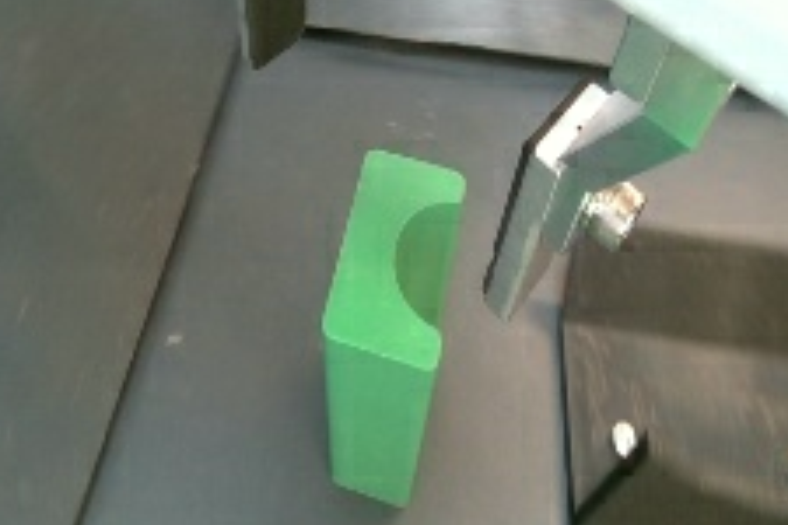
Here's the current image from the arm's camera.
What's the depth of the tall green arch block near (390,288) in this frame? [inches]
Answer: Approximately 6.7 inches.
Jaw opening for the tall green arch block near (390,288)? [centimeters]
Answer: Approximately 3.4 centimeters.
